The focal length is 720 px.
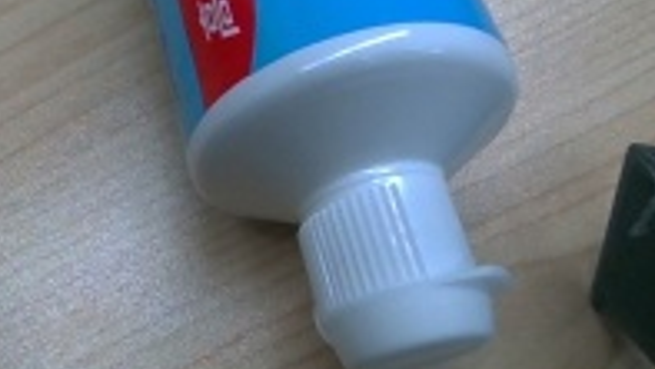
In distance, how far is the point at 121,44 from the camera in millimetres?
107

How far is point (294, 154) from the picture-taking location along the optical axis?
7.4cm

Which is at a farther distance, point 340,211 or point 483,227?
point 483,227

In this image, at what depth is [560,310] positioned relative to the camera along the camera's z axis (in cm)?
10.4

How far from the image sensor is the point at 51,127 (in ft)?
0.327

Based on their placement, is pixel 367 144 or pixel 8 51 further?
pixel 8 51

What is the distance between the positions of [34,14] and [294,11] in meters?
0.055

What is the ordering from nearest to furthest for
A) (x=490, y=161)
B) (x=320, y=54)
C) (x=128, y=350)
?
(x=320, y=54) → (x=128, y=350) → (x=490, y=161)

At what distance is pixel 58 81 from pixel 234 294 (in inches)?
1.63

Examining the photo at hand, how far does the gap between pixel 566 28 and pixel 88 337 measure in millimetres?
88

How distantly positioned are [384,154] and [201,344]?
0.120ft

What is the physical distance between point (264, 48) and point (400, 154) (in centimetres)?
1.8

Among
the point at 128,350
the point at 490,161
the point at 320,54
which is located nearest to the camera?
the point at 320,54

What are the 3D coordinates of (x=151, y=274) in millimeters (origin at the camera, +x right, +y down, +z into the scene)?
(-24, 12, 95)

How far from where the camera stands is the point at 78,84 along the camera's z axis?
10.3cm

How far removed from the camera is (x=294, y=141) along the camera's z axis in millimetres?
73

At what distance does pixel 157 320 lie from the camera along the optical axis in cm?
9.3

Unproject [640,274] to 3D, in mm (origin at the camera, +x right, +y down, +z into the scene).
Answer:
(33, 10, 85)

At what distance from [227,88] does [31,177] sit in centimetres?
4.0

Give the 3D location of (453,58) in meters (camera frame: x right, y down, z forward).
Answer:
(0.012, -0.012, 0.073)

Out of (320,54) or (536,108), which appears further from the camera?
(536,108)

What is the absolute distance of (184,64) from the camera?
7.9 centimetres

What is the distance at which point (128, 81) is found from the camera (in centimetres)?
10.5
